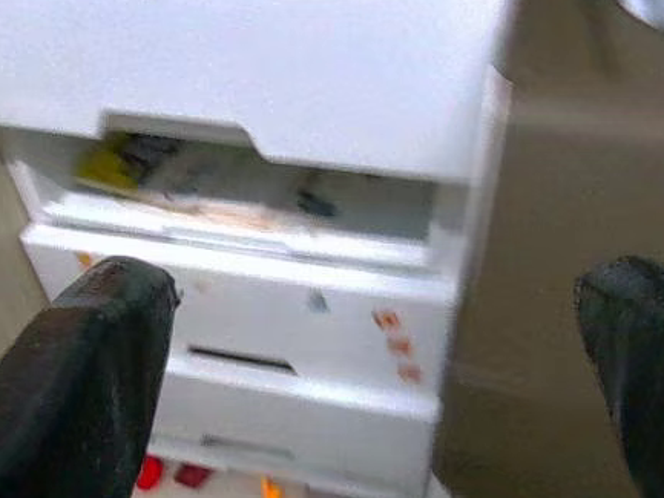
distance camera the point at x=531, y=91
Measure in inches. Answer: roughly 8.8 inches
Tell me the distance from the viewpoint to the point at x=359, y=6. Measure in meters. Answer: roughly 0.344 meters
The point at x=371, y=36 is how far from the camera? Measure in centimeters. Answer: roughly 35.4 centimeters
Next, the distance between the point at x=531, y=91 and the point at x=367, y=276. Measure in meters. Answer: roughly 0.318 meters
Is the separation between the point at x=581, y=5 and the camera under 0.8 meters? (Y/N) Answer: Y
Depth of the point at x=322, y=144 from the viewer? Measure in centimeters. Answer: roughly 40.8 centimeters
